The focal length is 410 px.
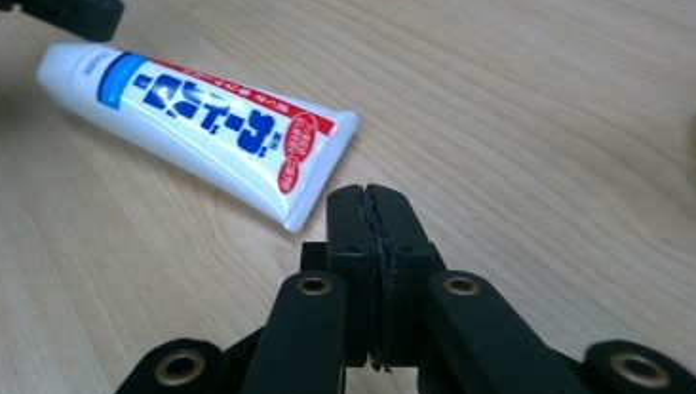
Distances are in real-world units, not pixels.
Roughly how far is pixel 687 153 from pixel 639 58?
0.184 feet

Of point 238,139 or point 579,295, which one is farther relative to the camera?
point 238,139

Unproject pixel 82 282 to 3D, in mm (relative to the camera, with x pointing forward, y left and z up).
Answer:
(165, 110, -35)

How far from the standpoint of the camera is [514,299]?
0.142 meters

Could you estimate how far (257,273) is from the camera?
159 millimetres

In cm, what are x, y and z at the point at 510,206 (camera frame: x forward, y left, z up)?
(16.1, -6.2, -0.4)

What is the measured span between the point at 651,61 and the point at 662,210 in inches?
3.16

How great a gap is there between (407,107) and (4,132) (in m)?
0.225

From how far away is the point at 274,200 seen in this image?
0.521 feet

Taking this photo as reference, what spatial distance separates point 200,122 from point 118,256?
0.066 metres

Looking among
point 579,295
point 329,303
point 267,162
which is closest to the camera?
point 329,303

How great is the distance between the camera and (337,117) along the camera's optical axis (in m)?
0.180

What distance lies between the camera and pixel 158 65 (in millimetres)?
184

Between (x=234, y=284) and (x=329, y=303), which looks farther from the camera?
(x=234, y=284)

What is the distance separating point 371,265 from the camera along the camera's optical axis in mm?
80

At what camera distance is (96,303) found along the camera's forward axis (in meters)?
0.160

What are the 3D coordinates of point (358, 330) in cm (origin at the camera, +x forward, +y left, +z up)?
(8.0, -0.2, -2.6)

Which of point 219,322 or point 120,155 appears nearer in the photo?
point 219,322

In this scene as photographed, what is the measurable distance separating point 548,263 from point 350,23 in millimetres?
166

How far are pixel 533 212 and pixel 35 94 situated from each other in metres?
0.281

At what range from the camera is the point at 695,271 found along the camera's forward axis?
0.140 meters

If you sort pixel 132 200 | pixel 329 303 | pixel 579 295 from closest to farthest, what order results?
pixel 329 303 < pixel 579 295 < pixel 132 200

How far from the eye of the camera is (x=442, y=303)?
2.68 inches
